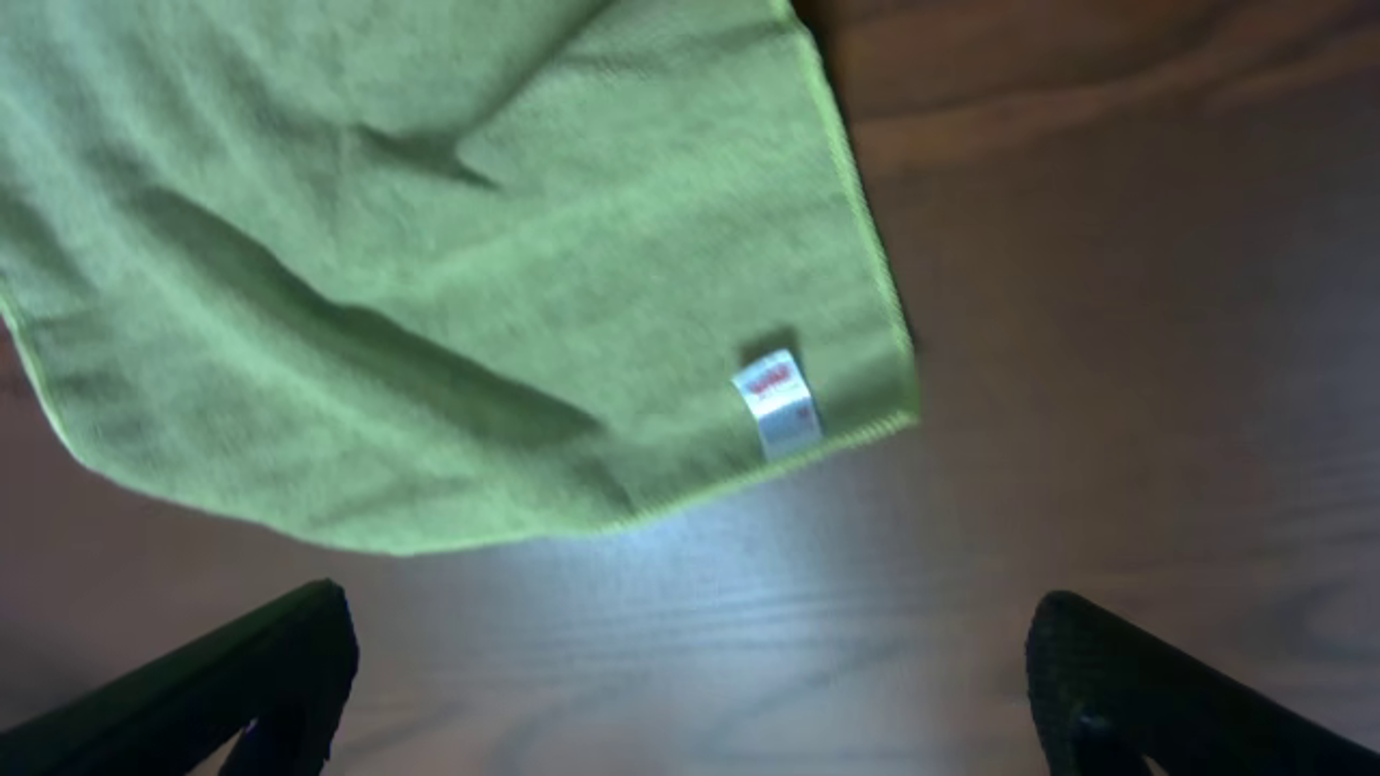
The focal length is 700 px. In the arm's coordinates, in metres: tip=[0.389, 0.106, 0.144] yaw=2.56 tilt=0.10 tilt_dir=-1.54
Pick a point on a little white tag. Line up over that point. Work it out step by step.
Little white tag: at (773, 389)
Where the gripper would land: (711, 335)
Offset right in the image ≈ 0.021 m
Offset up in the image ≈ -0.017 m
Image right, in the arm's axes = (cos(yaw), sin(yaw)) = (cos(2.56), sin(2.56)) = (-0.836, 0.549)
Image up, in the arm's axes = (-sin(yaw), cos(yaw)) = (-0.549, -0.836)
Move = offset right · image right + offset up · image up = 0.021 · (-0.836, 0.549) + (-0.017) · (-0.549, -0.836) = (-0.008, 0.026) m
Target = tip + move = (0.389, 0.106) + (-0.008, 0.026) = (0.381, 0.132) m
Length of the move = √((-0.008)² + 0.026²) = 0.027 m
Lined up to begin with (within 0.02 m)? 0.027 ≥ 0.02, so no
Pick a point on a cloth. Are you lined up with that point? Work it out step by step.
Cloth: at (419, 236)
Where the gripper would land: (711, 335)
Offset right in the image ≈ -0.099 m
Offset up in the image ≈ 0.032 m
Image right, in the arm's axes = (cos(yaw), sin(yaw)) = (cos(2.56), sin(2.56)) = (-0.836, 0.549)
Image up, in the arm's axes = (-sin(yaw), cos(yaw)) = (-0.549, -0.836)
Move = offset right · image right + offset up · image up = -0.099 · (-0.836, 0.549) + 0.032 · (-0.549, -0.836) = (0.065, -0.081) m
Target = tip + move = (0.389, 0.106) + (0.065, -0.081) = (0.454, 0.025) m
Length of the move = √(0.065² + (-0.081)²) = 0.104 m
Lined up (within 0.02 m)? 0.104 ≥ 0.02, so no
